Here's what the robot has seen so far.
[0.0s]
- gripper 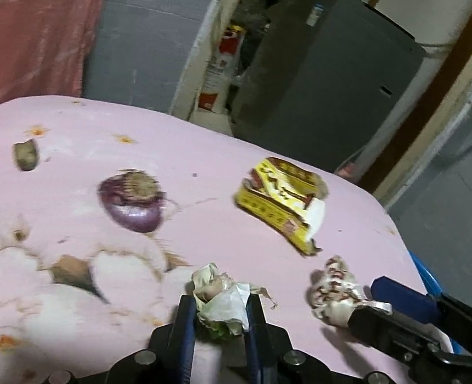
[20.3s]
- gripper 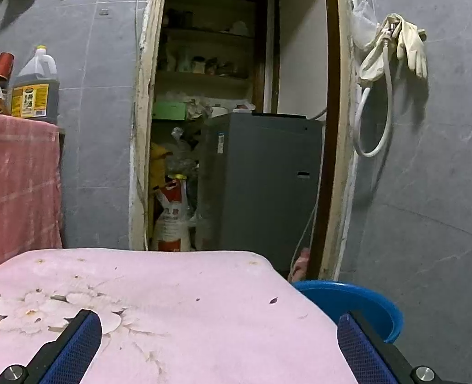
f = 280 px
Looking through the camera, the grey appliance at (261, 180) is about 1.29 m away.
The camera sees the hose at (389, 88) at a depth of 0.81 m.
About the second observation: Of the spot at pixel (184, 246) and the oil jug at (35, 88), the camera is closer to the oil jug at (35, 88).
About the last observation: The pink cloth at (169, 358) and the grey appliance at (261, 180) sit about 1.13 m from each other.
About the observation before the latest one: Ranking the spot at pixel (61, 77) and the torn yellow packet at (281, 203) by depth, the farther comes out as the spot at pixel (61, 77).
